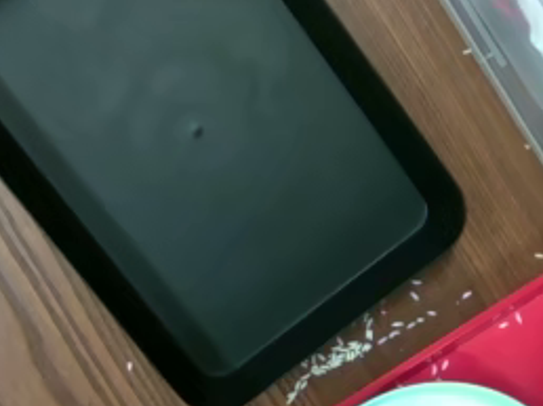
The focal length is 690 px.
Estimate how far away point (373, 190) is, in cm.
40.9
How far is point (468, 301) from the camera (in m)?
0.42
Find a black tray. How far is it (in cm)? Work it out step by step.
Location: (127, 45)
Endpoints: (38, 222), (325, 5)
Size in pixels = √((325 - 38)² + (222 - 5)²) = 360 px
True size ≈ 20.8 cm
Distance = focal length × true size / size in pixels = 690 × 20.8 / 360 = 39.9 cm
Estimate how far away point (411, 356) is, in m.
0.42
